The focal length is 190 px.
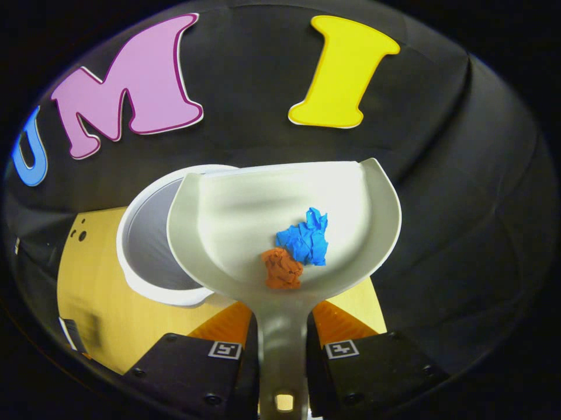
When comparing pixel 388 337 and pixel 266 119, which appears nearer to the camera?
pixel 388 337

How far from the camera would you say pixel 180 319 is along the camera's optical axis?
12.39 inches

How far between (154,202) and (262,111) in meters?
0.265

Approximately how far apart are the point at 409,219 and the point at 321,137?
40.6 centimetres

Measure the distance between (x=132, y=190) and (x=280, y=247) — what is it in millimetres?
557

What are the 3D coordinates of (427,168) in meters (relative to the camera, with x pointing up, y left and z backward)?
(0.138, -0.415, -0.397)

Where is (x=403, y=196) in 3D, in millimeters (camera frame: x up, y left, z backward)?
(52, -389, -500)

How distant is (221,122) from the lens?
1.017ft

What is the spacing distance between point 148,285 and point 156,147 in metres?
0.338

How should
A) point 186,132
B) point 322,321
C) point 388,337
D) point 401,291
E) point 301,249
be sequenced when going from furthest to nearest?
point 401,291 > point 186,132 > point 301,249 > point 322,321 > point 388,337

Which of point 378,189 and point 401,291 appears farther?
point 401,291

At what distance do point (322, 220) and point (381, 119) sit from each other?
33.6 cm

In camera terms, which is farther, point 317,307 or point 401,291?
point 401,291

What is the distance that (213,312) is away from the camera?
0.339 metres

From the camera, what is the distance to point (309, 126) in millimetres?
344

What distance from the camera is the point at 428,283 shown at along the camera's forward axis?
45.0 centimetres

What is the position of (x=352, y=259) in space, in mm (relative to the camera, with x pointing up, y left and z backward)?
(-47, -60, -143)

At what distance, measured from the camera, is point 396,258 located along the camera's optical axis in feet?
1.849

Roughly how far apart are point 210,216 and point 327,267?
12.5cm

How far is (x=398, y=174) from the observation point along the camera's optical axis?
0.481m

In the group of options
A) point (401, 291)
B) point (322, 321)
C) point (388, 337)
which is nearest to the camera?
point (388, 337)

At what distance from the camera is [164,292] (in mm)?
153

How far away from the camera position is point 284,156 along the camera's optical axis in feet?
1.386
